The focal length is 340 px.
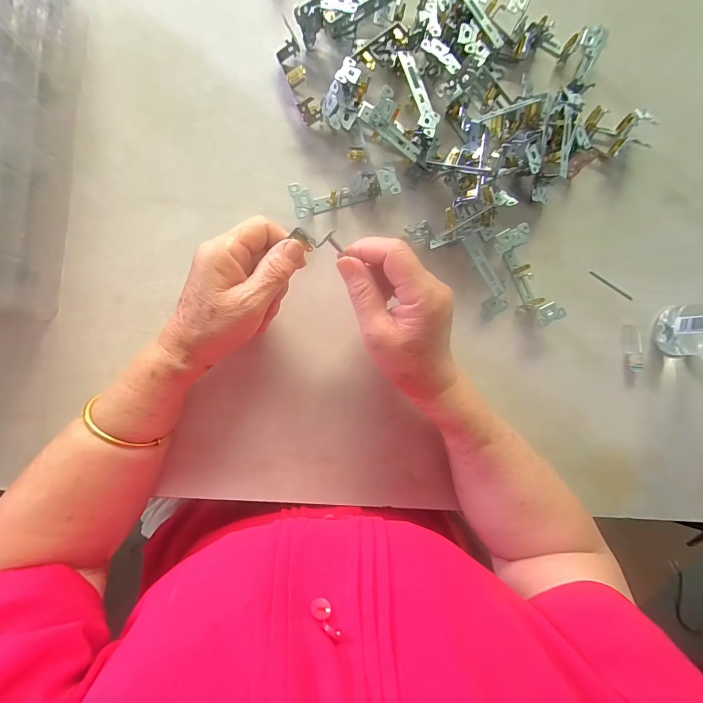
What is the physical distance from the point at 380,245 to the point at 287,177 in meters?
0.160

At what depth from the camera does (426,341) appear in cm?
25.2

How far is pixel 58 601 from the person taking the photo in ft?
0.766

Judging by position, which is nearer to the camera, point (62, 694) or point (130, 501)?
point (62, 694)

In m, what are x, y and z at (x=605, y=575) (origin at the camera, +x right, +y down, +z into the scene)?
(0.212, 0.187, 0.286)

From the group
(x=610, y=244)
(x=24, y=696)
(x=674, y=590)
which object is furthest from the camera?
(x=674, y=590)

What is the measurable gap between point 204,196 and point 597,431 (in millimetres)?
493

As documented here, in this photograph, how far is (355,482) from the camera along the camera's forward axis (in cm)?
34.6

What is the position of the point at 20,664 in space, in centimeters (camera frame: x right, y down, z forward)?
(-18.0, 17.0, 18.3)

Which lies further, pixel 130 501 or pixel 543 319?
pixel 543 319

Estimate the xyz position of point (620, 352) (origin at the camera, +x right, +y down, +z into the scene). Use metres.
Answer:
(0.305, 0.001, 0.390)

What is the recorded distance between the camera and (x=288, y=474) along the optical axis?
33.8cm

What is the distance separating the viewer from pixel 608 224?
0.388m

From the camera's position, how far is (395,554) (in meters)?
0.220

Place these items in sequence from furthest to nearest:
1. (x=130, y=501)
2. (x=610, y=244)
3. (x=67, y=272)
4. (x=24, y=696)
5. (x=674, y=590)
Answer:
(x=674, y=590) > (x=610, y=244) > (x=67, y=272) > (x=130, y=501) > (x=24, y=696)

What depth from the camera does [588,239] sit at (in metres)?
0.386

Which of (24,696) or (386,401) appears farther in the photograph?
(386,401)

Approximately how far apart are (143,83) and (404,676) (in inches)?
19.58

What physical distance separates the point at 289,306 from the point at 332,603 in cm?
24.5

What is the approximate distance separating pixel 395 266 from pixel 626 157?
1.173ft

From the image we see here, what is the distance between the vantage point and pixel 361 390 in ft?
1.136

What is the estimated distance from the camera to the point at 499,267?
1.231 ft

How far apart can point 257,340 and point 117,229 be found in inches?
6.46
